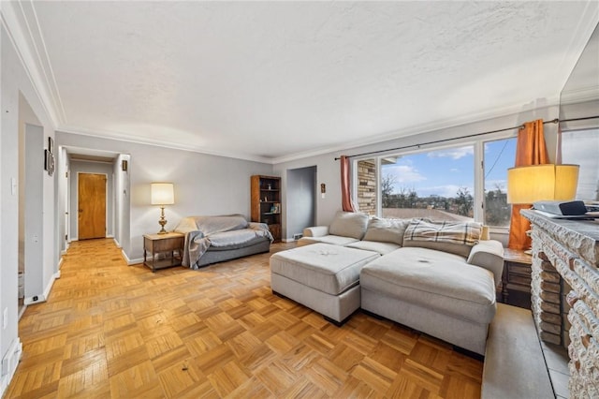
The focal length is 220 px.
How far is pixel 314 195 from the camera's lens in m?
6.70

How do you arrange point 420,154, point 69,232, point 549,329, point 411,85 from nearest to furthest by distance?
point 549,329 < point 411,85 < point 420,154 < point 69,232

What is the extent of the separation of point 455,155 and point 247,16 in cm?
331

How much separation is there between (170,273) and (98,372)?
6.74ft

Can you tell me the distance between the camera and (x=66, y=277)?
3.15 metres

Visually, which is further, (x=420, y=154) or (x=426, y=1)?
(x=420, y=154)

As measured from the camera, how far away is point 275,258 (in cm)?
252

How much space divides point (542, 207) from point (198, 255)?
12.8ft

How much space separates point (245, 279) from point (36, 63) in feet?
9.63

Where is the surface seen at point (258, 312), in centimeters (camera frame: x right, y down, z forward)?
(-41, 113, 220)

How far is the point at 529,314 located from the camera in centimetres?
192

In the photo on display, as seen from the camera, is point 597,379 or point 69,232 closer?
point 597,379

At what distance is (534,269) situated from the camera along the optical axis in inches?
72.0

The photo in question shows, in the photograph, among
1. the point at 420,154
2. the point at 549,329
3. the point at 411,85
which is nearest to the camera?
the point at 549,329

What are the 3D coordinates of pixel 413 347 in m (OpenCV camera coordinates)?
(0.86, 1.13, 1.68)

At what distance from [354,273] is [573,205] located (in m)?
1.52

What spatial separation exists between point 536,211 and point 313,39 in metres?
1.90

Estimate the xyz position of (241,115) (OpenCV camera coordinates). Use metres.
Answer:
(-0.77, -1.11, 2.93)

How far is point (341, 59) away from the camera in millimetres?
1780

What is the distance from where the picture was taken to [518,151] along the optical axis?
2.63m

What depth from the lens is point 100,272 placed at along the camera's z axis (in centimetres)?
340

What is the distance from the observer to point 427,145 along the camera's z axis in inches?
136

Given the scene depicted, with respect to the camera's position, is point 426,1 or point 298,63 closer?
point 426,1
